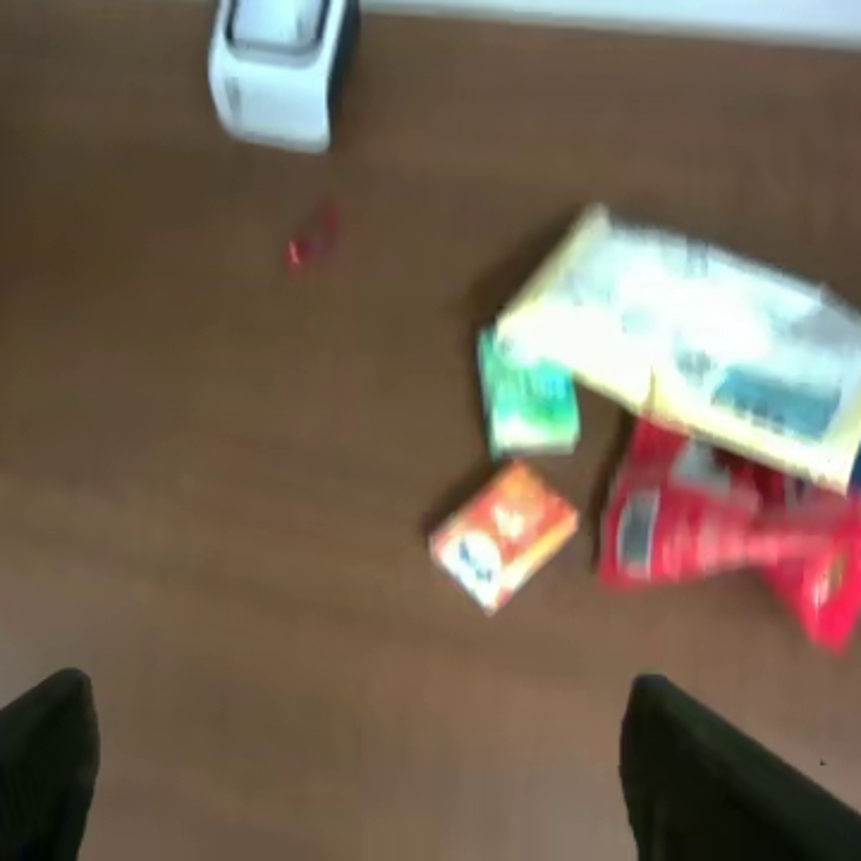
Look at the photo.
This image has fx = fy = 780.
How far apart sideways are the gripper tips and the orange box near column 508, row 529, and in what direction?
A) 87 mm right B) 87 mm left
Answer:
A
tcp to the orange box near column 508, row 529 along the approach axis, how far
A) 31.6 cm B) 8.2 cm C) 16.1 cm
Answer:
A
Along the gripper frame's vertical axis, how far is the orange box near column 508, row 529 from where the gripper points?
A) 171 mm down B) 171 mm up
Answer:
A
